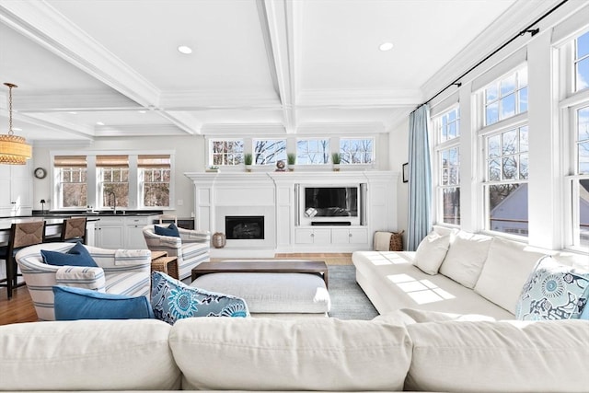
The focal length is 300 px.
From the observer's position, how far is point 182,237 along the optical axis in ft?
16.0

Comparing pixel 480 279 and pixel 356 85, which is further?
pixel 356 85

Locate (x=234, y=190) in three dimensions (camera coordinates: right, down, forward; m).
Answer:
(-1.20, -0.13, 5.90)

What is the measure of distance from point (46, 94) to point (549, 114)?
575 cm

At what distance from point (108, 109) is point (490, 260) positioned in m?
4.95

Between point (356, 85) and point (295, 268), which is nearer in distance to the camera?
point (295, 268)

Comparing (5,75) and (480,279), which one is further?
(5,75)

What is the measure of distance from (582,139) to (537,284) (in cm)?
124

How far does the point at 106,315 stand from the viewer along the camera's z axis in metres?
1.07

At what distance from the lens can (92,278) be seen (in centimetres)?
222

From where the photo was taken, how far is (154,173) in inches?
246

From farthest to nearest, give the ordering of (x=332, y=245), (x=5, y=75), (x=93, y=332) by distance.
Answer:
(x=332, y=245) → (x=5, y=75) → (x=93, y=332)

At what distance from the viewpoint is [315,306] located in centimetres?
231

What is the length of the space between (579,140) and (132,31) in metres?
3.67

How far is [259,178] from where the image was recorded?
5.86 m

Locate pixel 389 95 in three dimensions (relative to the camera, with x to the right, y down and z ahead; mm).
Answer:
(1344, -1428, 4172)

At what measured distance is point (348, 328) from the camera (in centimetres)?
81

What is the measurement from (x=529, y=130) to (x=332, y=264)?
3.23 metres

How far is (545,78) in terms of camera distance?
2.21 metres

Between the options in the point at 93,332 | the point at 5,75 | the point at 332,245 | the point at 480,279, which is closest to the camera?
the point at 93,332

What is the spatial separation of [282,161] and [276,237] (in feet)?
5.05

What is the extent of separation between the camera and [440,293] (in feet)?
7.46

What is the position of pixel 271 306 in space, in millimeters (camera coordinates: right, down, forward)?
(-175, 851, 2299)
